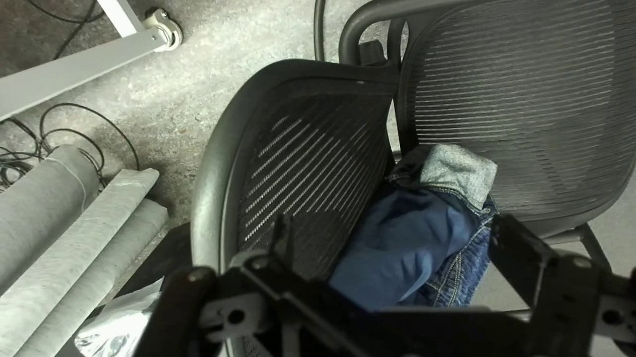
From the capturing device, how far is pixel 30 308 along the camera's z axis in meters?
0.820

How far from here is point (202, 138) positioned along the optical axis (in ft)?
4.374

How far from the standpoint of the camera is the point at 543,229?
772 mm

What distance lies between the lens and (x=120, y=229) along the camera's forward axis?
1.193m

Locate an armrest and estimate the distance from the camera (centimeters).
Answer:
(351, 31), 42.4 centimeters

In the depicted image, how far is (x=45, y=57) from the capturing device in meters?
1.223

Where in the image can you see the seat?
(516, 98)

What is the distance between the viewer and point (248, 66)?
117.4 centimetres

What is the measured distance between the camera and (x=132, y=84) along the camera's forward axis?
1.245 meters

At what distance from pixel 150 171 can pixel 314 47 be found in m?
0.722

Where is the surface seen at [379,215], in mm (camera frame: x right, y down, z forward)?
(69, 42, 422)

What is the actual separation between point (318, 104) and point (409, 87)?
472 millimetres

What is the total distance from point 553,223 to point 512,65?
1.142 ft

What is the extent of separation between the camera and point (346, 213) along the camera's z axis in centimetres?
39.3

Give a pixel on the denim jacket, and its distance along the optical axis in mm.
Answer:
(402, 238), 382 mm

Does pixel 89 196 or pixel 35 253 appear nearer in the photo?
pixel 35 253

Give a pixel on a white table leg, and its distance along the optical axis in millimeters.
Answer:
(75, 64), 713 millimeters

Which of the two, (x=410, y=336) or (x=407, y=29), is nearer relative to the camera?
(x=410, y=336)

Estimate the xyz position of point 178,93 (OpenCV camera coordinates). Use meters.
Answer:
(-0.484, -0.295, 1.246)

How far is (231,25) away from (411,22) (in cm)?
67.3

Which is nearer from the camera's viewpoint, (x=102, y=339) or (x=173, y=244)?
(x=102, y=339)
